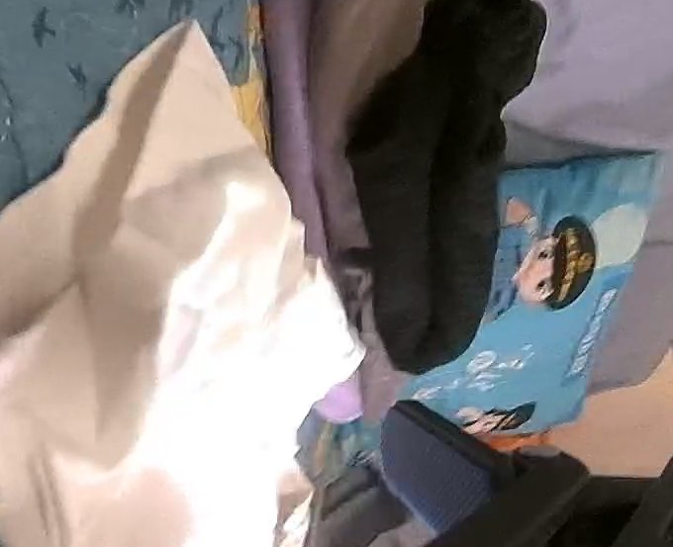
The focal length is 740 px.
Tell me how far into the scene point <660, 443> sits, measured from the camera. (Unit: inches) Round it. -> Roughly 54 inches.
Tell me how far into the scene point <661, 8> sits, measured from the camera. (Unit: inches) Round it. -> Roughly 27 inches.
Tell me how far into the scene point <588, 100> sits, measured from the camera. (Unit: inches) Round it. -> Roughly 30 inches.
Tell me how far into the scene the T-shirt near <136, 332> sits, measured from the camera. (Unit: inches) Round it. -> Roughly 8 inches.
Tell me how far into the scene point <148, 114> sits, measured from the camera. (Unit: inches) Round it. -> Roughly 9 inches.
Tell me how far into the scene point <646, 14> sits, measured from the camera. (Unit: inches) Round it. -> Roughly 27 inches.
